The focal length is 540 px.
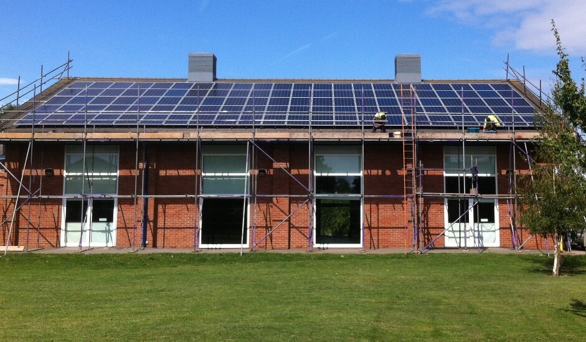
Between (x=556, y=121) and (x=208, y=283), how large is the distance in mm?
8982

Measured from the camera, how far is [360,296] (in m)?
9.63

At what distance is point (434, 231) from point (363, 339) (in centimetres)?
1068

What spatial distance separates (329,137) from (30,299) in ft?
31.2

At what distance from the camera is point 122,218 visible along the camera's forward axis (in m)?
17.3

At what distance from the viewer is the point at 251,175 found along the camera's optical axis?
1722 cm

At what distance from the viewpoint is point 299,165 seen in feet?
56.6

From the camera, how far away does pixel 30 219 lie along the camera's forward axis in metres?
17.3

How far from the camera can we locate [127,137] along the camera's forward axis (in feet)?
54.0

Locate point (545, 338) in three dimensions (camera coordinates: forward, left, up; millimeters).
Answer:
(7203, -3367, -2231)

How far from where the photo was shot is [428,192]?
17172 millimetres

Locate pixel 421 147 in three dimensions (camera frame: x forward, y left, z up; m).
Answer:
(17.30, -4.12, 0.74)

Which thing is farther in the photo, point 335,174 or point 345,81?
point 345,81

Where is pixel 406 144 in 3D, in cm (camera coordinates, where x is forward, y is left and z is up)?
(1678, -352, 83)

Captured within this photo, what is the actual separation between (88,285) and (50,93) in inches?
504

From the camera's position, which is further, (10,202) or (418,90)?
(418,90)

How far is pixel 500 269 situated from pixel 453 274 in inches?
62.3

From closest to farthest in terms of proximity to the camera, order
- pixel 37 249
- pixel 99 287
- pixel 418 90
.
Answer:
pixel 99 287 < pixel 37 249 < pixel 418 90

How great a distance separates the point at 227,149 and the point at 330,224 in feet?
13.5

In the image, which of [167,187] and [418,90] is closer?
[167,187]

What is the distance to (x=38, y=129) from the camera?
1742 cm

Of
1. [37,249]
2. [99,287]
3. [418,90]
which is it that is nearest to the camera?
[99,287]

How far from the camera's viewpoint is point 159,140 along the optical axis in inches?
651
